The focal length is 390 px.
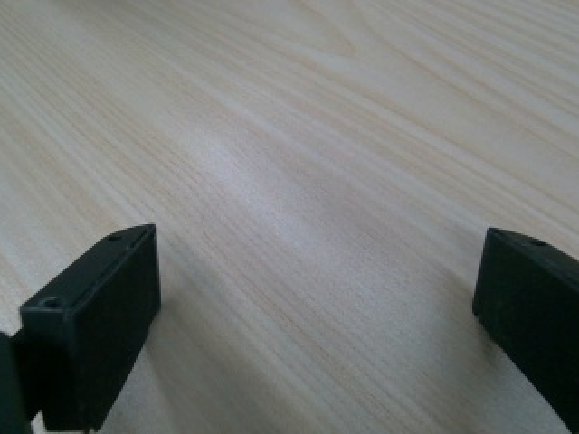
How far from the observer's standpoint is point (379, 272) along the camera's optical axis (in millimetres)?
108

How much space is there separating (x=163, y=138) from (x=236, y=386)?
3.15 inches

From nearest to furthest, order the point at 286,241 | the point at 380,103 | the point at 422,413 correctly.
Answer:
1. the point at 422,413
2. the point at 286,241
3. the point at 380,103

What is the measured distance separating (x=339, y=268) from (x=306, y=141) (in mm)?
44

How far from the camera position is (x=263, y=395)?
0.093 metres

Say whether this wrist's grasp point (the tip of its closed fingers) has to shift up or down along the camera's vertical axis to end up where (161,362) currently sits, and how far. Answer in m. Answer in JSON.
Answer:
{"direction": "down", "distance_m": 0.027}

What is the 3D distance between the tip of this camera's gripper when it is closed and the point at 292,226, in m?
0.007

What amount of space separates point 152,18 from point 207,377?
0.139 metres

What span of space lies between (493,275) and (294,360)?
50mm

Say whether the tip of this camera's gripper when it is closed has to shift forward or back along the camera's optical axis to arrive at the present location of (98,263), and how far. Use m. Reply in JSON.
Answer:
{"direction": "back", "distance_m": 0.043}

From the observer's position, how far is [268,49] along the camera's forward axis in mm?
149

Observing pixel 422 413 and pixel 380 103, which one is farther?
pixel 380 103

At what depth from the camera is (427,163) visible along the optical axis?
126 mm

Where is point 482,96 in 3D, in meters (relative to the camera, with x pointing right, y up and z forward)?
(0.068, 0.042, 0.140)

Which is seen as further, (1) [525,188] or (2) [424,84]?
(2) [424,84]

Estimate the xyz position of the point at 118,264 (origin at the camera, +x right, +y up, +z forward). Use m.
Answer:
(-0.031, -0.009, 0.069)

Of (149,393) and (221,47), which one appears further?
(221,47)

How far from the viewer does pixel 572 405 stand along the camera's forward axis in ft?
0.209

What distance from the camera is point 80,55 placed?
5.76 inches

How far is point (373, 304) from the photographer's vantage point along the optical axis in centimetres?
10.4

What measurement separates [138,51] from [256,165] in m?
0.071

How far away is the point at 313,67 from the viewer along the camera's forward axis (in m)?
0.145

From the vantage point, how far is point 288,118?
0.133 metres

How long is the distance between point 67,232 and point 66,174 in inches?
0.83

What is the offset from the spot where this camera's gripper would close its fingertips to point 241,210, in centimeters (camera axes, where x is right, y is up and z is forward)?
(-2.0, 1.0, 0.3)

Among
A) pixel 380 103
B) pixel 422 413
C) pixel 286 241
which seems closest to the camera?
pixel 422 413

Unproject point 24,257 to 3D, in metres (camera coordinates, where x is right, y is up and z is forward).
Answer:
(-0.074, -0.011, 0.107)
